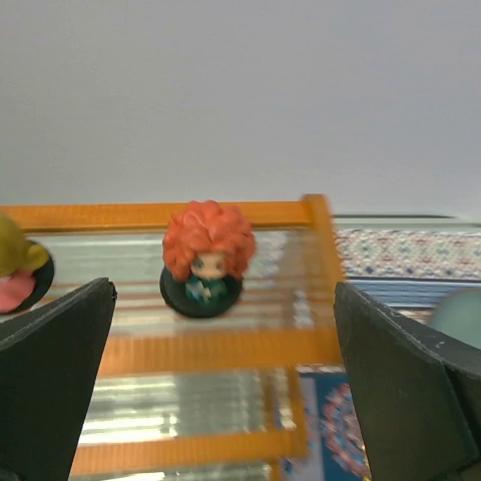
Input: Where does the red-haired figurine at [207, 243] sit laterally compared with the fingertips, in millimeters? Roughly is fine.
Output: 9 millimetres to the left
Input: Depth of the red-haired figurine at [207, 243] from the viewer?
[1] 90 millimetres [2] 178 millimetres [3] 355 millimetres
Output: 2
